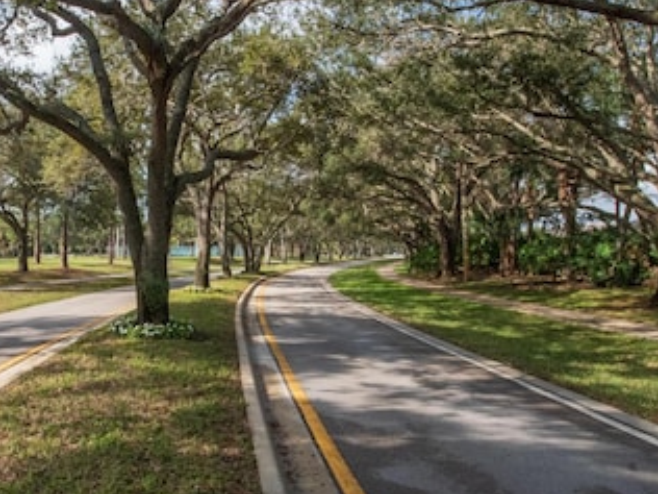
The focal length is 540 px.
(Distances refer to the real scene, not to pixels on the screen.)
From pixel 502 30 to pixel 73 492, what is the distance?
1365cm

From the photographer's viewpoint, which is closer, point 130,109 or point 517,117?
point 130,109

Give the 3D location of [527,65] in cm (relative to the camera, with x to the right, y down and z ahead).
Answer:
(418, -405, 1394)

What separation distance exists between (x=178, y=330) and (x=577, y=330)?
932cm

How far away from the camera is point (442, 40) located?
15148 mm

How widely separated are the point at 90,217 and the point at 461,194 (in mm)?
23794

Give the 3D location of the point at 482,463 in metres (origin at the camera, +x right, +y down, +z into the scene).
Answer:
(1.24, 1.90, 5.14)

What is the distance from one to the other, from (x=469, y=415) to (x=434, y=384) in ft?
4.61

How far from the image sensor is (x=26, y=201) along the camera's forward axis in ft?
98.8

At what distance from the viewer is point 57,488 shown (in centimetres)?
348

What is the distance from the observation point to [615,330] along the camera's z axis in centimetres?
1437

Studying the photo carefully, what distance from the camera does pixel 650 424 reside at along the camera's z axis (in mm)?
6795

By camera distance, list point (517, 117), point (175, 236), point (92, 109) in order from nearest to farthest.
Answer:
1. point (92, 109)
2. point (517, 117)
3. point (175, 236)

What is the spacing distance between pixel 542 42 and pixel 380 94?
14.2 feet

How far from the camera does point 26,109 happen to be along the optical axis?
856cm

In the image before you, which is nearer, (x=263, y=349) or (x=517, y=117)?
(x=263, y=349)

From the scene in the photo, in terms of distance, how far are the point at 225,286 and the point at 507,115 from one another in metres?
14.1

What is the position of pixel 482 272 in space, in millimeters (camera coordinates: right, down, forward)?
(9040, 1689, 38143)

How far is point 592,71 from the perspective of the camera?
19.4 meters

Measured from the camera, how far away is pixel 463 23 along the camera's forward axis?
15.1 metres

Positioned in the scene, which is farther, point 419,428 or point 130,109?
point 130,109

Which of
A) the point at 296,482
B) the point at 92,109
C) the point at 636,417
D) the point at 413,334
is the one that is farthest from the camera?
the point at 92,109

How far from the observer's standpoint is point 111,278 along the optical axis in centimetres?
3192
